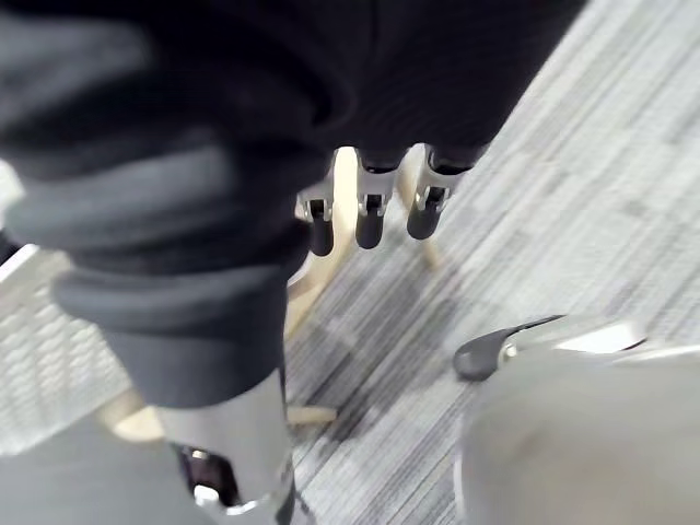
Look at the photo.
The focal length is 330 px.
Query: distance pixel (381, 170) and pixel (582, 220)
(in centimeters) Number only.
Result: 55.2
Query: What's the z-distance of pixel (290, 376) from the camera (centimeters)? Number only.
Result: 67.3
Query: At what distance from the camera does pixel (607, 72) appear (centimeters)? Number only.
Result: 56.2
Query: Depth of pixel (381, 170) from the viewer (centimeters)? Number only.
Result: 12.7
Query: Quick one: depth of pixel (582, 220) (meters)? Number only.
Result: 0.531
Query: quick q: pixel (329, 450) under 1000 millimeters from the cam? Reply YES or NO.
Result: YES
